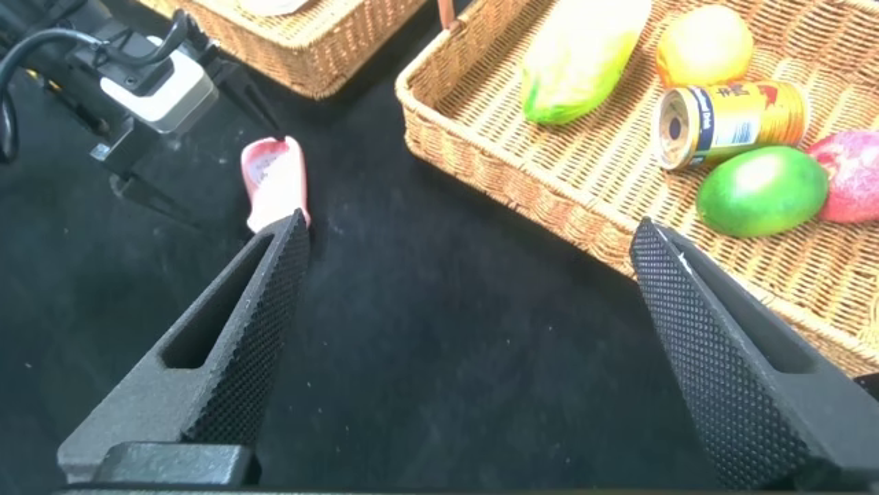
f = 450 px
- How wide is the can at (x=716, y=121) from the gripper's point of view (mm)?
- roughly 53mm
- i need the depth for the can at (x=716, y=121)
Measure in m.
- I'd estimate 0.335m.
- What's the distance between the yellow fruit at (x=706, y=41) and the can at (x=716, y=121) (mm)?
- ~85mm
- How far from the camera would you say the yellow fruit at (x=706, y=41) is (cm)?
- Depth: 36.8cm.
